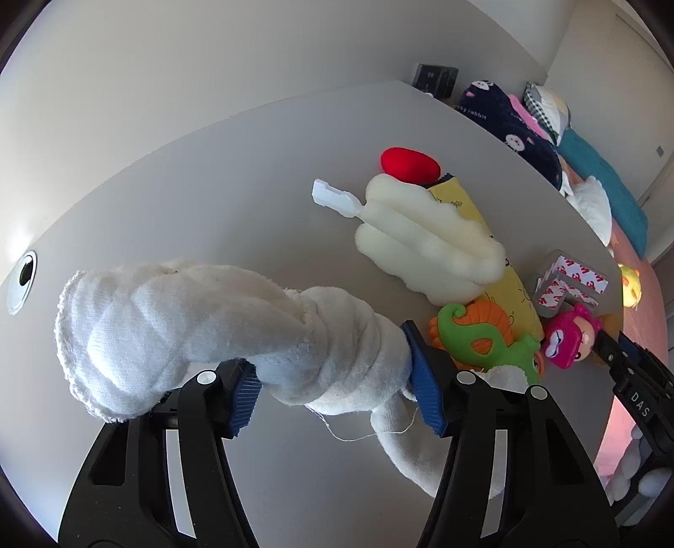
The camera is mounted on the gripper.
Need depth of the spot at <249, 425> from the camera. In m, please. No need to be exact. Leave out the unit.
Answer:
0.10
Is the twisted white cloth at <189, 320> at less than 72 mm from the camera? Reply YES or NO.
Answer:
YES
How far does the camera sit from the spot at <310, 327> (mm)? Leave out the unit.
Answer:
74
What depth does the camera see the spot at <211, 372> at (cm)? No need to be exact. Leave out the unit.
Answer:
8
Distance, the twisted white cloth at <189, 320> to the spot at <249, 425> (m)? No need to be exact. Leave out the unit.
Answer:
0.08
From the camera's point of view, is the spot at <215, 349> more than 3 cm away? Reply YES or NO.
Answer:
YES
